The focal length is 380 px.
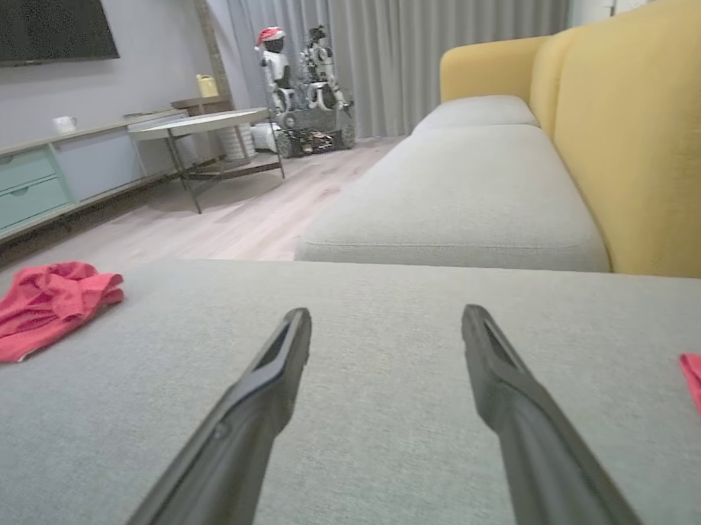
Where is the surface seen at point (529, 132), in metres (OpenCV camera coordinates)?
(0.612, -0.446, 1.265)

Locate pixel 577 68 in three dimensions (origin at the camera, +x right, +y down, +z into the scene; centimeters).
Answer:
(63.7, -54.7, 103.3)

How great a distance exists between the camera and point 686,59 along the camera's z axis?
41.6 centimetres

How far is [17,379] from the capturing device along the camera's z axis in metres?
0.40

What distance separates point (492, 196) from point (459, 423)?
0.56 meters

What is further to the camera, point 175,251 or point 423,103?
point 423,103

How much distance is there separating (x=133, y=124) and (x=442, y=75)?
208.0cm

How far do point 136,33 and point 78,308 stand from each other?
10.540 feet

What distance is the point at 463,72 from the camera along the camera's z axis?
8.651ft

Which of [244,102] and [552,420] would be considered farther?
[244,102]

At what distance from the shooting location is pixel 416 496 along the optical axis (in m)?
0.21

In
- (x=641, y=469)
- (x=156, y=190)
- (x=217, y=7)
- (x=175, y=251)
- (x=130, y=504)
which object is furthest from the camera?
(x=217, y=7)

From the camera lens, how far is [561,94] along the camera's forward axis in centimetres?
128.4

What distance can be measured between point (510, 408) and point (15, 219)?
250.2 centimetres

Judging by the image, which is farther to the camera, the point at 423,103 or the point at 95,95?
the point at 423,103

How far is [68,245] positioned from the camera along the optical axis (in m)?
2.07

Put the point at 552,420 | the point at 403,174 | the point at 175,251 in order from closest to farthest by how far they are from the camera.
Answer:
the point at 552,420 → the point at 403,174 → the point at 175,251

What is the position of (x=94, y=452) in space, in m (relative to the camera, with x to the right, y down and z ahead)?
(-0.197, 0.147, 0.289)

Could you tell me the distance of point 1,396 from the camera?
376mm

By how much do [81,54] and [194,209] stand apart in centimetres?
122.9

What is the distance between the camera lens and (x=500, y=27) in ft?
10.29

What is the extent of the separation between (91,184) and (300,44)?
2426 mm

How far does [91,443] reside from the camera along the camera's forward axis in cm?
29.8
